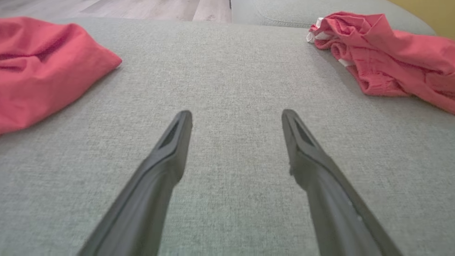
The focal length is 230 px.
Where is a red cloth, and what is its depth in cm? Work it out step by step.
Position in the image: (405, 63)
Opposite edges: (390, 96), (413, 34)
Size in the image = sqrt((413 - 390)^2 + (96 - 34)^2) = 66 px
Physical size ≈ 6.1 cm
Depth = focal length * physical size / size in the image = 230 * 6.1 / 66 = 21.3 cm
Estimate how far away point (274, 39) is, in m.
0.34
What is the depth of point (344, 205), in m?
0.06
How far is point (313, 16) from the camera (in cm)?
58.9
